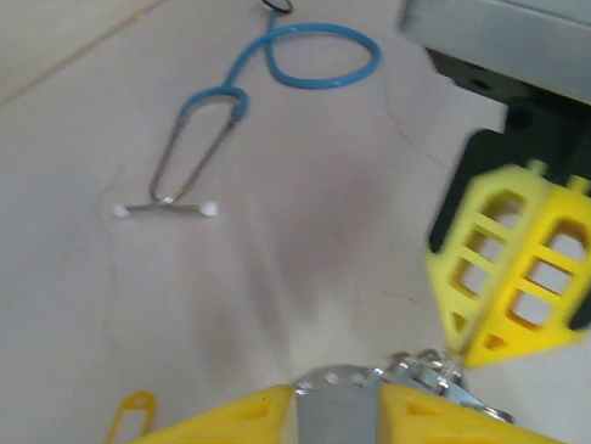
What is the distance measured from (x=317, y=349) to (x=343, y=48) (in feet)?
1.18

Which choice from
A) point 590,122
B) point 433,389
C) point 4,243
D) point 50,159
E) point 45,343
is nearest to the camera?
point 590,122

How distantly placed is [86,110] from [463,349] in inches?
19.42

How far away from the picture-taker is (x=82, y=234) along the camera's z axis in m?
0.39

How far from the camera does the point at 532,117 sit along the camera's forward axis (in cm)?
12.2

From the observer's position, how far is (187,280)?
0.34 m

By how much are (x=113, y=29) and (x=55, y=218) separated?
358mm

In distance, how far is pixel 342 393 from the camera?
162 millimetres

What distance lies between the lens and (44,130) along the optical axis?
50.7cm

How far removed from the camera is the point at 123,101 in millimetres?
522

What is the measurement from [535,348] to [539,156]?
0.05 meters

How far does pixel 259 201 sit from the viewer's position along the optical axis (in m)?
0.38

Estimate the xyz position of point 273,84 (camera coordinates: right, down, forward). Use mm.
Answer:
(-22, -140, 494)

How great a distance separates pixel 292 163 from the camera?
40.4cm

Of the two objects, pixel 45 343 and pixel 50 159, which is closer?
pixel 45 343

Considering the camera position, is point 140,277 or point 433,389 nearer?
point 433,389

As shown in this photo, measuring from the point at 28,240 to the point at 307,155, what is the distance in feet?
0.77

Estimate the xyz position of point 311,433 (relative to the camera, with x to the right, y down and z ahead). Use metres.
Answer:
(0.006, 0.073, 0.162)

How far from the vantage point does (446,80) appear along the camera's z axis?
447mm

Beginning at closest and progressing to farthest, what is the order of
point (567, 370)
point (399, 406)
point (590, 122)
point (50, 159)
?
point (399, 406), point (590, 122), point (567, 370), point (50, 159)

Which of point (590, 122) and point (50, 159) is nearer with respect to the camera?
point (590, 122)

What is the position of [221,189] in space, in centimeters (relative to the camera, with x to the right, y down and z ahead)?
(-6.0, -2.7, 39.7)

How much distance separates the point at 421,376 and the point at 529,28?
115 millimetres
